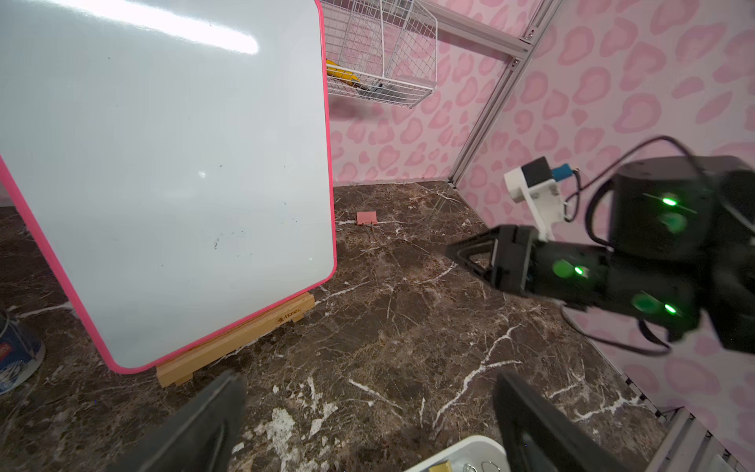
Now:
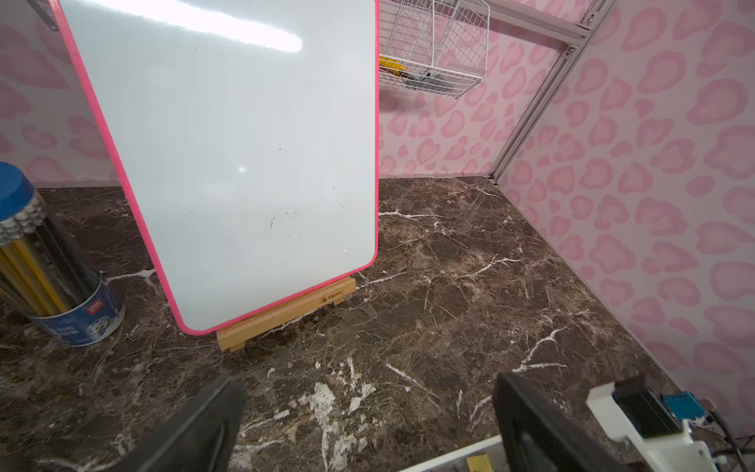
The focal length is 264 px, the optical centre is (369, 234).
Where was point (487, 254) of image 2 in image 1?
[447, 258]
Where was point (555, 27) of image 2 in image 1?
[500, 41]
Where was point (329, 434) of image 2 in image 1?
[288, 463]
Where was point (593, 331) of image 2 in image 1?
[544, 325]
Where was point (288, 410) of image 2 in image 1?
[243, 442]
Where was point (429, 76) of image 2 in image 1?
[382, 86]
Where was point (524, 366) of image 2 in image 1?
[483, 366]
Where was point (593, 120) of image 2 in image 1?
[538, 127]
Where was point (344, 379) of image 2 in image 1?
[304, 401]
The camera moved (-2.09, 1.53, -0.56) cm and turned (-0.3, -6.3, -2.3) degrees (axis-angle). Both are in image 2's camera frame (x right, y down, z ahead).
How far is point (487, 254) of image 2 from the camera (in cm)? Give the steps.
Match in image 1: (447, 258)
Lens distortion: small
Corrected for the turn = (447, 258) rotated by (0.3, 6.3, 2.3) degrees = (479, 261)
Shift in x = 479 − 487 = -8 px, too small to triangulate
Estimated depth ≈ 59.7 cm
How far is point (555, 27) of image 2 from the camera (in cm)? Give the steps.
Match in image 1: (500, 41)
Lens distortion: small, but non-square pixels can throw off triangulation
Estimated depth ≈ 55.1 cm
